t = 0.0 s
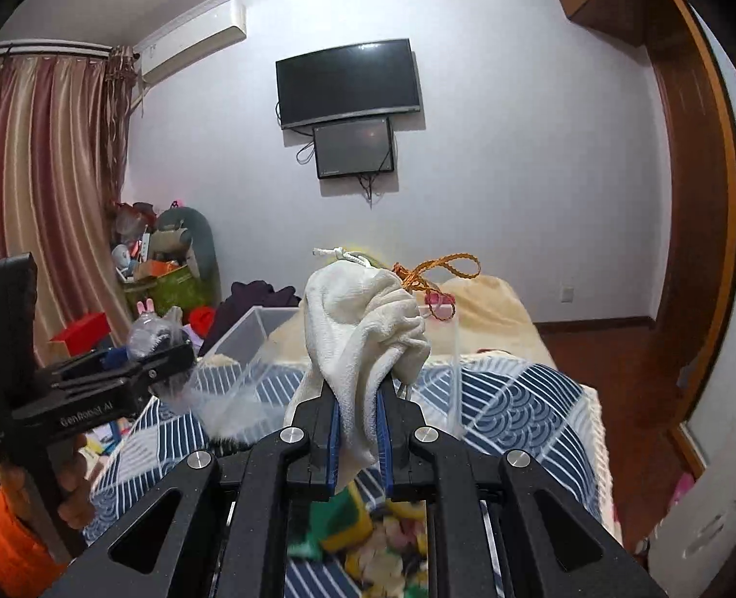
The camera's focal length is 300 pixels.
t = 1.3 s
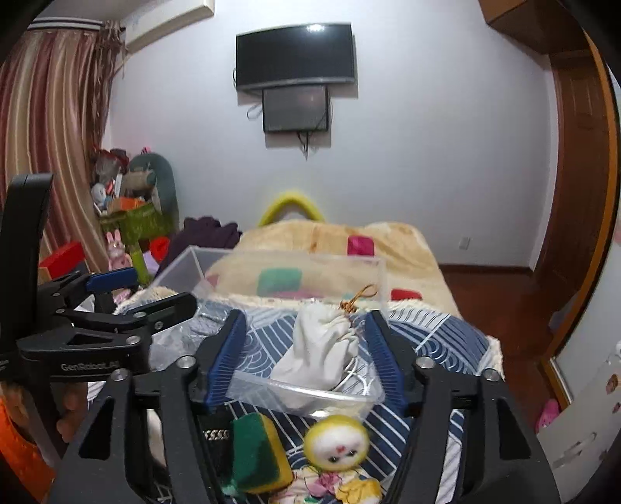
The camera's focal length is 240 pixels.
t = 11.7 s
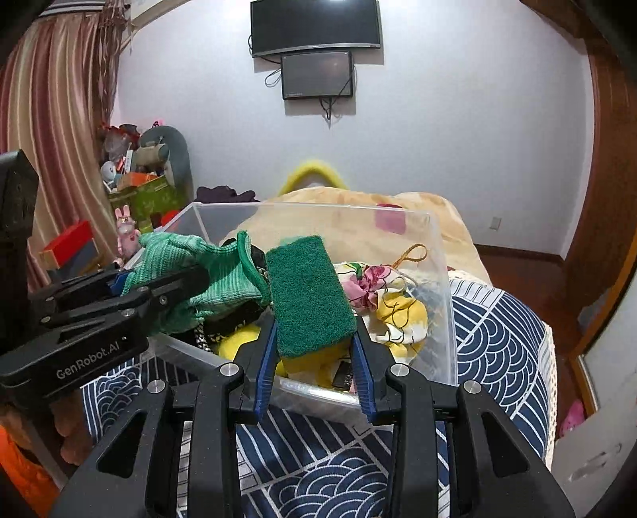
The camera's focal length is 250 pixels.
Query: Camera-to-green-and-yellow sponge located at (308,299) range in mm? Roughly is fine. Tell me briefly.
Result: Roughly 114 millimetres.
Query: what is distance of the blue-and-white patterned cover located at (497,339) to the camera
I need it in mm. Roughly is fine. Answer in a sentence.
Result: The blue-and-white patterned cover located at (497,339) sits about 149 millimetres away.
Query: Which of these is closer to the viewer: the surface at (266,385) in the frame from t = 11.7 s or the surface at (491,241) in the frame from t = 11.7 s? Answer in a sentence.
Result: The surface at (266,385) in the frame from t = 11.7 s is in front.
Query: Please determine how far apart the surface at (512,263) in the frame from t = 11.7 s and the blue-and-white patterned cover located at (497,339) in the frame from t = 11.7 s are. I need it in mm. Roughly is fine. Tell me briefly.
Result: 1863 millimetres
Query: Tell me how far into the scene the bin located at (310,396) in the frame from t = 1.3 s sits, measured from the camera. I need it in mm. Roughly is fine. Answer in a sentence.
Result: It's 138 millimetres away.
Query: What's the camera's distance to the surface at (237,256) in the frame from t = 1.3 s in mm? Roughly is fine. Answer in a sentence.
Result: That's 299 millimetres.
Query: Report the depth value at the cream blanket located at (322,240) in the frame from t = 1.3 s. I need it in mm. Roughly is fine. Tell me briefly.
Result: Looks like 759 millimetres.
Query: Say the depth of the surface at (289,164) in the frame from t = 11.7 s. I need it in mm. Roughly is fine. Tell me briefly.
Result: 1465 millimetres from the camera.
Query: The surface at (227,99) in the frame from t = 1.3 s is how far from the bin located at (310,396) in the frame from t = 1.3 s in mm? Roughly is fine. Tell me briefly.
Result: About 1702 millimetres.
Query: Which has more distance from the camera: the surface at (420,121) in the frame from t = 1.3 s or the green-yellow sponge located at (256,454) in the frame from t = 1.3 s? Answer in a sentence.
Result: That's the surface at (420,121) in the frame from t = 1.3 s.
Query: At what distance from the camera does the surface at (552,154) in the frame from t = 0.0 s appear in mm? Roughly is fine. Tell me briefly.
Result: Roughly 1283 millimetres.
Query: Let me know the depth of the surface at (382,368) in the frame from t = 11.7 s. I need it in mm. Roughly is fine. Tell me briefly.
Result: 79 millimetres.
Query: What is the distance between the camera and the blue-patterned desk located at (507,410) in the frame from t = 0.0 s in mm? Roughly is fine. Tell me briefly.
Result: 244 millimetres, roughly.
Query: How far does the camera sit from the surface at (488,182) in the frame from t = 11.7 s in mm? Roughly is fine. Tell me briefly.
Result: Looks like 1234 millimetres.
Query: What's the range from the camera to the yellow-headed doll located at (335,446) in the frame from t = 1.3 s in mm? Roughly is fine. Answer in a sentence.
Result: The depth is 125 millimetres.
